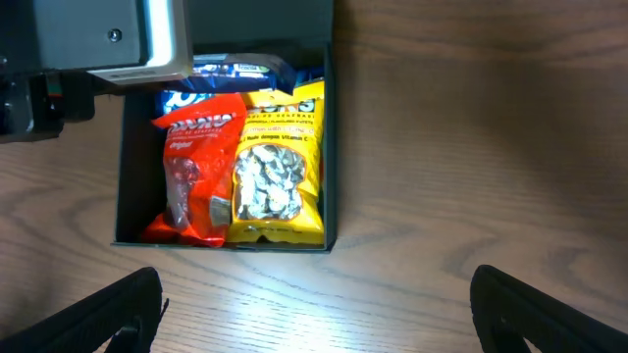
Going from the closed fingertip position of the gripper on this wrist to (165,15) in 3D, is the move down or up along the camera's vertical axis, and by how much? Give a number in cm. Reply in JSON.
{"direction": "up", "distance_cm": 9.4}

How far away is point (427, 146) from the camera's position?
33.3 cm

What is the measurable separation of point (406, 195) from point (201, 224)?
204mm

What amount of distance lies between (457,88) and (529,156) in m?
0.099

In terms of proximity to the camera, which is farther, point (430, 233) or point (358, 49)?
point (358, 49)

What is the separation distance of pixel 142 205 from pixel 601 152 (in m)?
0.459

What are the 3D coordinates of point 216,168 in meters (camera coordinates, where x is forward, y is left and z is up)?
(0.297, 0.088, 0.006)

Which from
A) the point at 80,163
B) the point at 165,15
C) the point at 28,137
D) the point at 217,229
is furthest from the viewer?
the point at 80,163

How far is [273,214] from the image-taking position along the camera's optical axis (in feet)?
0.989

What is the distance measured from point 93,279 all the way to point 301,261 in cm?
25.0

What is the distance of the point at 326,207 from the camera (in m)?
0.255

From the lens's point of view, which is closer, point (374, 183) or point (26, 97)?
point (26, 97)

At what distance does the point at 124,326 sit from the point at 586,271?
38.5cm

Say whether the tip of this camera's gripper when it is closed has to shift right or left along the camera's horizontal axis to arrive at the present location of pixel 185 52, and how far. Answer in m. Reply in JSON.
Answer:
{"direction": "left", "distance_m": 0.049}

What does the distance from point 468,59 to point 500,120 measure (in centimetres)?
7.3

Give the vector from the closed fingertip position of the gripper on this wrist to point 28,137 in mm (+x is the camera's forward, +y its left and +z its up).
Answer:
(53, 132, 52)

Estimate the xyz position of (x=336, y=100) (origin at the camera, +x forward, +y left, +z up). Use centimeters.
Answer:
(35.0, -2.8, 8.2)

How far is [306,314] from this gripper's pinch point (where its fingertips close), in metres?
0.264

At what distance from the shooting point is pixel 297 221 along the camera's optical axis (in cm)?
29.3

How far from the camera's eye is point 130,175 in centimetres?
30.8

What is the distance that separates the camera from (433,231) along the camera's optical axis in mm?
324

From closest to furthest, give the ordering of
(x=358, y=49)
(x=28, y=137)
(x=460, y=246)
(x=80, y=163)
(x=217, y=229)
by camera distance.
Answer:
1. (x=28, y=137)
2. (x=217, y=229)
3. (x=460, y=246)
4. (x=358, y=49)
5. (x=80, y=163)

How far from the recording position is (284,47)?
0.930 feet

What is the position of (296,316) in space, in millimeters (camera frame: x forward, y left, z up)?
(335, 15, -150)

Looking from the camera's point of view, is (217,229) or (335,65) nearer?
(217,229)

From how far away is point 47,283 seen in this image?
38.0 centimetres

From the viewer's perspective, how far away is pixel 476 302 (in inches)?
3.62
